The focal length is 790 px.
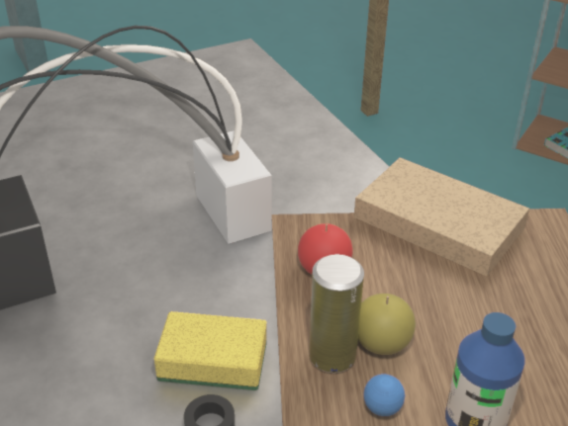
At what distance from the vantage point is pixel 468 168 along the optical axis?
277.6cm

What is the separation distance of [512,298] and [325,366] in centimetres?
26.4

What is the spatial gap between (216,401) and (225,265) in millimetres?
232

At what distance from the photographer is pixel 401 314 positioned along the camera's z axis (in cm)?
86.1

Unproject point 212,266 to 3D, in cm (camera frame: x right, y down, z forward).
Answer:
(-9.2, 6.8, 101.2)

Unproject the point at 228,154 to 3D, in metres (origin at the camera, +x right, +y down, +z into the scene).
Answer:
(-0.073, -0.076, 1.031)

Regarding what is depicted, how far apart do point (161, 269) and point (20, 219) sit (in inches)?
7.42

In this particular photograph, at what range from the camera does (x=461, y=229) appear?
1014mm

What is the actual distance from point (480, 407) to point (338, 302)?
17.1 centimetres

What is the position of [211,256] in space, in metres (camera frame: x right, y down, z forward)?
(-0.095, 0.057, 1.027)

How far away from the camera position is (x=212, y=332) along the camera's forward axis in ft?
2.862

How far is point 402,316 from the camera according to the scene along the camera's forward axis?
860 mm

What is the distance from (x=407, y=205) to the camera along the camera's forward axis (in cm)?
105.4

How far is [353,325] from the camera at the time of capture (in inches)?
32.75

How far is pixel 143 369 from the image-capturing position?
34.59 inches

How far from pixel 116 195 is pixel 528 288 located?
577 mm

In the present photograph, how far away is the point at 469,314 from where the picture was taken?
94.5 centimetres

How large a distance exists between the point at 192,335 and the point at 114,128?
511mm
